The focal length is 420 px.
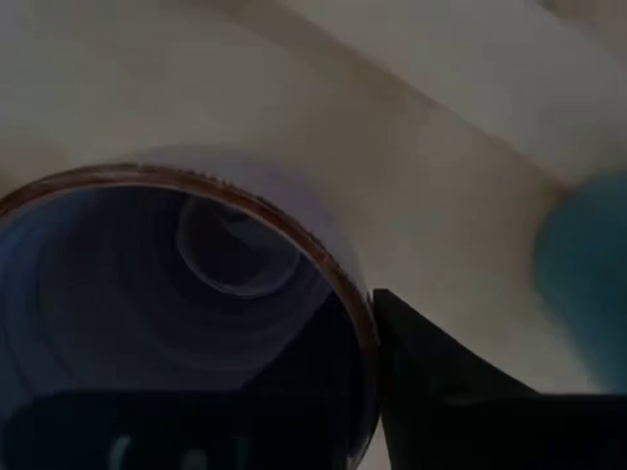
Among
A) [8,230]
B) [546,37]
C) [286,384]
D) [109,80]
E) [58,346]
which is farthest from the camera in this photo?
[109,80]

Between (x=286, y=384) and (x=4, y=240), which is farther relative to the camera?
(x=4, y=240)

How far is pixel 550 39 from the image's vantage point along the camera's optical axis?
0.149 meters

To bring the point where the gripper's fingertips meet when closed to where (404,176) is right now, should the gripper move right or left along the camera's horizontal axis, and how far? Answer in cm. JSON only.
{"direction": "right", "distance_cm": 2.2}

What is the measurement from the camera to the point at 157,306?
5.66 inches

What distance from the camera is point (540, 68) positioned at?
152 millimetres

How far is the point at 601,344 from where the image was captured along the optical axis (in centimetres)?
17.3

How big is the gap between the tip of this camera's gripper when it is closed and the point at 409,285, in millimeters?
75

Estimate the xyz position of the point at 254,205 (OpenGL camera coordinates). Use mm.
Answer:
(-11, 5, -80)

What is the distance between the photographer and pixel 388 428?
0.280 ft

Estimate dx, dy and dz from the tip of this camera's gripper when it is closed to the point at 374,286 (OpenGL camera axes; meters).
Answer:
(0.012, -0.002, -0.072)

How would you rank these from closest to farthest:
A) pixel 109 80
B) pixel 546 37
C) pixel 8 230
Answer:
pixel 8 230, pixel 546 37, pixel 109 80

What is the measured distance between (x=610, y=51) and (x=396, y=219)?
0.098m

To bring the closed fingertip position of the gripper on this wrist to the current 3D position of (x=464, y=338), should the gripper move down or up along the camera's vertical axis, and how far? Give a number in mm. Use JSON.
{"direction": "down", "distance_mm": 25}

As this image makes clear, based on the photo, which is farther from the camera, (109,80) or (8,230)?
(109,80)

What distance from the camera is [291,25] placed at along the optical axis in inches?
6.25

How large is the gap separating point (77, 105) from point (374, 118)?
0.121 meters

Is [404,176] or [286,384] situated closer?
[286,384]

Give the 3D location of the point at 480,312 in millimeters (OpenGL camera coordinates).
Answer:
(71, -33, -178)

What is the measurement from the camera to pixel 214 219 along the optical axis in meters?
0.169

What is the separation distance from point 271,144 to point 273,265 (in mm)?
49

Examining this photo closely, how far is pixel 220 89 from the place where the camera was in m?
0.168

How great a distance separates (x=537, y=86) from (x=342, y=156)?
0.077 m

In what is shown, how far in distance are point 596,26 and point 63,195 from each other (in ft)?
0.575

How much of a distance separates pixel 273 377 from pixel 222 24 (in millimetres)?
144

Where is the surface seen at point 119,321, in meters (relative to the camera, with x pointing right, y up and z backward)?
(-0.059, -0.027, -0.131)

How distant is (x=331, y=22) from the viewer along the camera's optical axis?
0.157 metres
